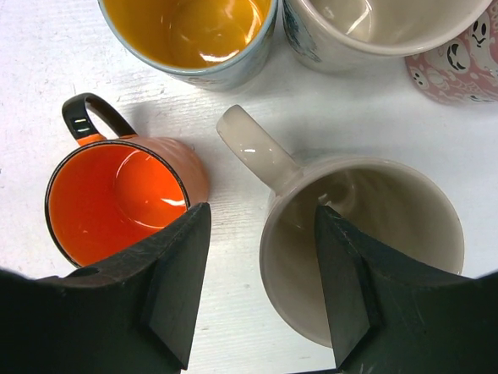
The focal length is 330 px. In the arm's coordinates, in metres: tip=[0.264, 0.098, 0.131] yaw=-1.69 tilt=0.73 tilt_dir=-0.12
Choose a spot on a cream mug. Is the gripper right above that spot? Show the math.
Cream mug: pixel (382, 195)
Going straight down, the gripper lands at: (262, 211)
Offset right in the picture ≈ 0.079 m
Offset up in the picture ≈ -0.009 m, after correcting for the viewing angle (in raw pixels, the point is above the landing spot)
Picture right, in the arm's axes = (cos(yaw), sin(yaw)) = (cos(-1.69), sin(-1.69)) = (-0.119, -0.993)
Picture up, in the arm's axes = (-sin(yaw), cos(yaw)) = (0.993, -0.119)
Move = offset right × picture right + offset up × picture up = 0.079 × (-0.119, -0.993) + (-0.009) × (0.993, -0.119) = (-0.018, -0.077) m
New position = tip + move = (0.264, 0.098) + (-0.018, -0.077) = (0.246, 0.021) m
Distance to move = √((-0.018)² + (-0.077)²) = 0.079 m
Lined up (within 0.02 m)? 0.079 ≥ 0.02, so no
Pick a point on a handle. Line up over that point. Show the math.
Handle: pixel (256, 149)
Going straight down, the gripper lands at: (262, 211)
Offset right in the picture ≈ -0.003 m
Offset up in the picture ≈ 0.027 m
Picture right, in the arm's axes = (cos(yaw), sin(yaw)) = (cos(-1.69), sin(-1.69)) = (-0.119, -0.993)
Picture up, in the arm's axes = (-sin(yaw), cos(yaw)) = (0.993, -0.119)
Move = offset right × picture right + offset up × picture up = -0.003 × (-0.119, -0.993) + 0.027 × (0.993, -0.119) = (0.027, 0.000) m
New position = tip + move = (0.264, 0.098) + (0.027, 0.000) = (0.291, 0.098) m
Distance to move = √(0.027² + 0.000²) = 0.027 m
Already lined up (within 0.02 m)? 0.027 ≥ 0.02, so no
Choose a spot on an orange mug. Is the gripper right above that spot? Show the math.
Orange mug: pixel (117, 189)
Going straight down, the gripper lands at: (262, 211)
Offset right in the picture ≈ -0.120 m
Offset up in the picture ≈ -0.015 m, after correcting for the viewing angle (in raw pixels, the point is above the landing spot)
Picture right, in the arm's axes = (cos(yaw), sin(yaw)) = (cos(-1.69), sin(-1.69)) = (-0.119, -0.993)
Picture up, in the arm's axes = (-sin(yaw), cos(yaw)) = (0.993, -0.119)
Move = offset right × picture right + offset up × picture up = -0.120 × (-0.119, -0.993) + (-0.015) × (0.993, -0.119) = (-0.001, 0.121) m
New position = tip + move = (0.264, 0.098) + (-0.001, 0.121) = (0.263, 0.219) m
Distance to move = √((-0.001)² + 0.121²) = 0.121 m
Lined up (within 0.02 m)? 0.121 ≥ 0.02, so no
